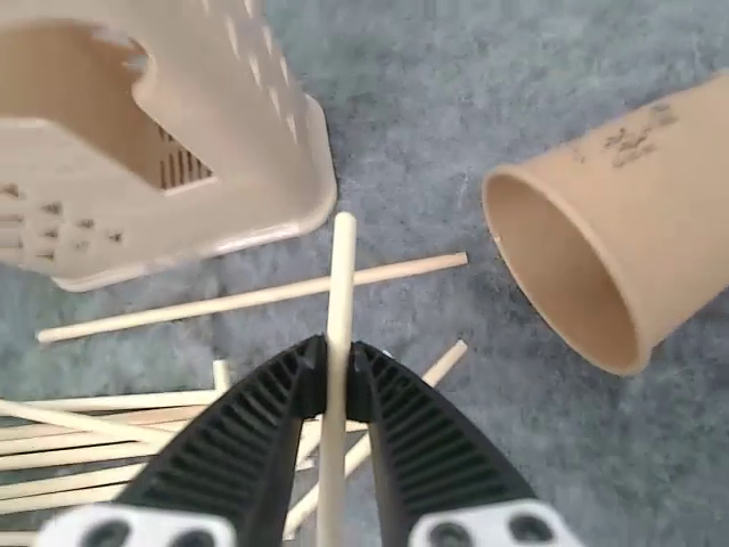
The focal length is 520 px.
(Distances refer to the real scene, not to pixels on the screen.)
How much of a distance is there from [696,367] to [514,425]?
0.06 meters

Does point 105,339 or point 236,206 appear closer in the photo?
point 236,206

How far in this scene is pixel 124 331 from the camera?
233mm

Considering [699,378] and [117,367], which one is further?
[117,367]

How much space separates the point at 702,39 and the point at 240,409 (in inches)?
8.39

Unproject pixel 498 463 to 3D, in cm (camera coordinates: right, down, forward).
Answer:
(2.4, 3.4, 9.0)

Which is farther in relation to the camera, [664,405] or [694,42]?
[694,42]

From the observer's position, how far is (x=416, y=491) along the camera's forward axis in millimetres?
85

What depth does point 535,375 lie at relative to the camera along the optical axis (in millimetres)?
182

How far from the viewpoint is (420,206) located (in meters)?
0.21

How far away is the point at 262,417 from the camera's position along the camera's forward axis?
99 millimetres

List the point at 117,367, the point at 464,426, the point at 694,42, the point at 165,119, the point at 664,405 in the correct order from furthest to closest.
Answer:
the point at 117,367 > the point at 694,42 > the point at 664,405 > the point at 165,119 > the point at 464,426

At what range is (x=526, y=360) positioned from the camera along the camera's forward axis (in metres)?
0.18

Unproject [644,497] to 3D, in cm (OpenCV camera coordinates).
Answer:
(9.0, 7.2, 16.3)

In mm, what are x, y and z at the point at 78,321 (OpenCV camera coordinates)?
(-131, 25, 241)

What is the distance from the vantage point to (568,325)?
182mm

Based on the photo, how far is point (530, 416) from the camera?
0.18 m

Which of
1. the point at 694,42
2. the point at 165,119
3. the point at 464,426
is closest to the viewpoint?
the point at 464,426

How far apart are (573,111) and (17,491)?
0.28m

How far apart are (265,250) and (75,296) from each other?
0.324 ft

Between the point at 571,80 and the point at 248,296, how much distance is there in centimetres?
15.7

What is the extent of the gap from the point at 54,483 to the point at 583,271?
23.2 centimetres

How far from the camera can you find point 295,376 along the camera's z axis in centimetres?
11.3
